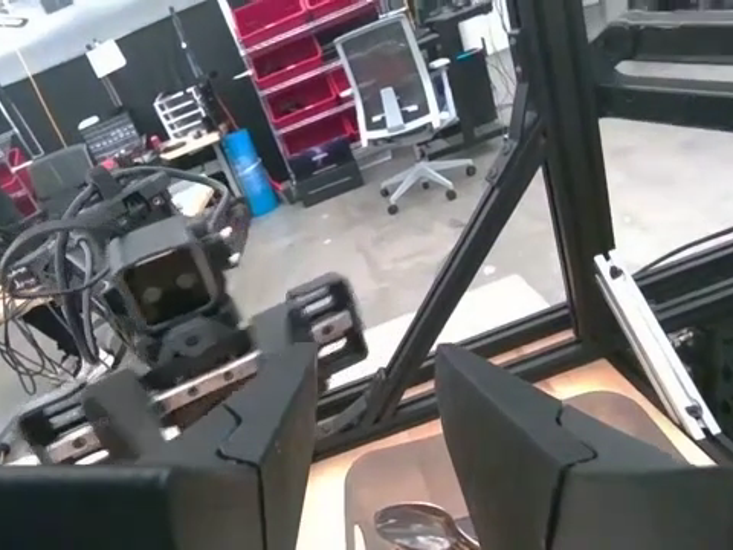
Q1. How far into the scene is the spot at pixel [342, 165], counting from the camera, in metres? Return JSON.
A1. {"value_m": 3.638}

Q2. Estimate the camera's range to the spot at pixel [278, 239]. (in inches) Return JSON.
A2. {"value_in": 136.4}

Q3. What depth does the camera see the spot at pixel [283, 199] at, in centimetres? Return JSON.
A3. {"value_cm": 386.4}

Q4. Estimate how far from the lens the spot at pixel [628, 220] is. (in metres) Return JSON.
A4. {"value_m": 2.256}

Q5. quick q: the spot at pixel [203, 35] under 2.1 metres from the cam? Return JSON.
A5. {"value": false}

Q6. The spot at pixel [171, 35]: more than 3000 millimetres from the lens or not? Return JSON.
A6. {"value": true}

